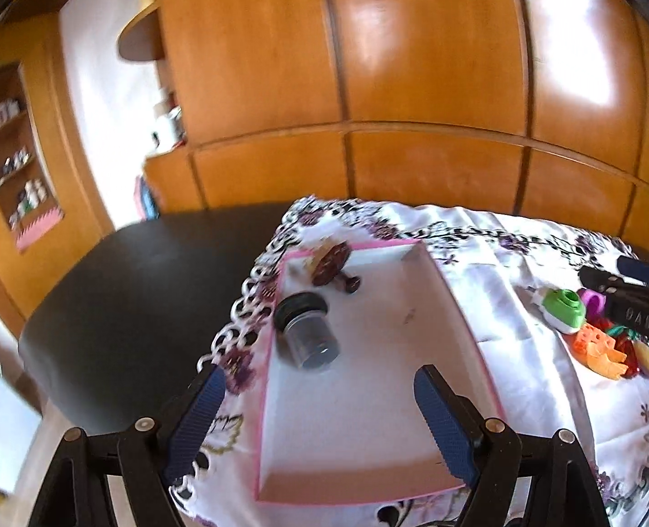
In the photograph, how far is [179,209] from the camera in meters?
0.739

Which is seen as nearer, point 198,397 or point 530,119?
point 198,397

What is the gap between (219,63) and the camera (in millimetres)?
461

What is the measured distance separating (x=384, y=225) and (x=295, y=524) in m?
0.435

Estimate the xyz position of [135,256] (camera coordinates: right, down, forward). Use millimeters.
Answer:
(-433, -26, 534)

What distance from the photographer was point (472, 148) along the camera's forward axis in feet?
1.561

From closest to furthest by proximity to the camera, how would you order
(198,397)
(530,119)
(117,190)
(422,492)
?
(198,397), (422,492), (530,119), (117,190)

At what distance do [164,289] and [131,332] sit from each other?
0.318 ft

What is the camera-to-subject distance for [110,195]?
1.392 m

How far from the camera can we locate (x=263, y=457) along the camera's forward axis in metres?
0.180

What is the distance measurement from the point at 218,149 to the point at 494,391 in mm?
680

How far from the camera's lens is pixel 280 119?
0.529 m

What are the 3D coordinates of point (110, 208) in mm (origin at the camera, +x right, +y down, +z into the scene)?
(-1430, -411, 1456)

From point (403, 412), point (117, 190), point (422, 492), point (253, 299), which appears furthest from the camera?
point (117, 190)

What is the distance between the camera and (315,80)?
0.467 metres

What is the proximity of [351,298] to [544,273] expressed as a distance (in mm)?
309

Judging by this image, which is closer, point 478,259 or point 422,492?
point 422,492

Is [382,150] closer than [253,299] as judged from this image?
No

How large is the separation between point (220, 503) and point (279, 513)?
0.053m

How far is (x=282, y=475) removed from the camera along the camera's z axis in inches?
6.76

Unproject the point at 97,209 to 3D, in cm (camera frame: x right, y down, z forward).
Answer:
(-150.0, -40.8, 138.0)

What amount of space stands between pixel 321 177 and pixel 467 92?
14.35 inches

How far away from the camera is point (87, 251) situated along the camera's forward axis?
1344 mm
